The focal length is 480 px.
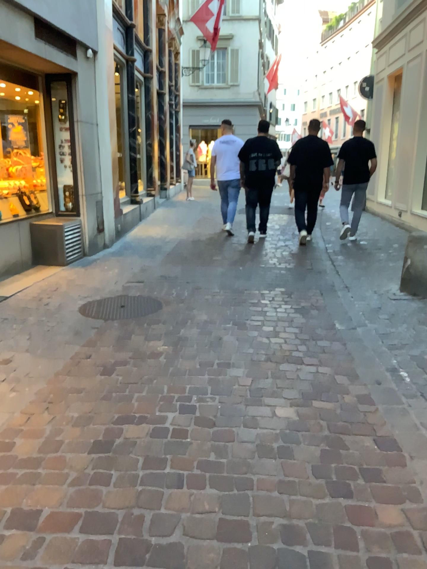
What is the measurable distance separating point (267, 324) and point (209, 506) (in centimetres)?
196

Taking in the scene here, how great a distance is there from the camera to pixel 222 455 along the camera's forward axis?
202cm

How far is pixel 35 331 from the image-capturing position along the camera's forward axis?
3.48 metres

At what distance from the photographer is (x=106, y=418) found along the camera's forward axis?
7.60 feet

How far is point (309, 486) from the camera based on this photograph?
72.7 inches

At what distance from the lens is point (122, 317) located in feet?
12.3

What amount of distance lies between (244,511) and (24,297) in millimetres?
3249

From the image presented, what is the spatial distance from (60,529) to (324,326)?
243 centimetres

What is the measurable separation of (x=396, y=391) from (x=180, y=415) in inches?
47.5

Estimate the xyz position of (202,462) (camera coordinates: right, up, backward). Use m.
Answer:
(-0.04, -0.76, -1.98)

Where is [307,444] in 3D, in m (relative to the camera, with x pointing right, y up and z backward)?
(0.42, -0.74, -2.12)

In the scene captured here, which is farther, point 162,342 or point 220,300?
point 220,300

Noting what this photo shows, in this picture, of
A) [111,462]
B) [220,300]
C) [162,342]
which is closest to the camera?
[111,462]

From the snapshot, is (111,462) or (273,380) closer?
(111,462)

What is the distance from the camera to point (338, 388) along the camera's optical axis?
264 centimetres

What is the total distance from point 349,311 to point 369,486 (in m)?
2.21

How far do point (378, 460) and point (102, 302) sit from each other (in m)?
2.78

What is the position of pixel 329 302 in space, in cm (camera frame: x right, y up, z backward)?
(103, -21, -420)

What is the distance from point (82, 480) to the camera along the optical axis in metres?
1.86

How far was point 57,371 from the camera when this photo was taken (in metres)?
2.85

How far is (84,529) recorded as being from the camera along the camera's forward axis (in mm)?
1615

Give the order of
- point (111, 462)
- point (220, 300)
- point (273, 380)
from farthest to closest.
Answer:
point (220, 300), point (273, 380), point (111, 462)
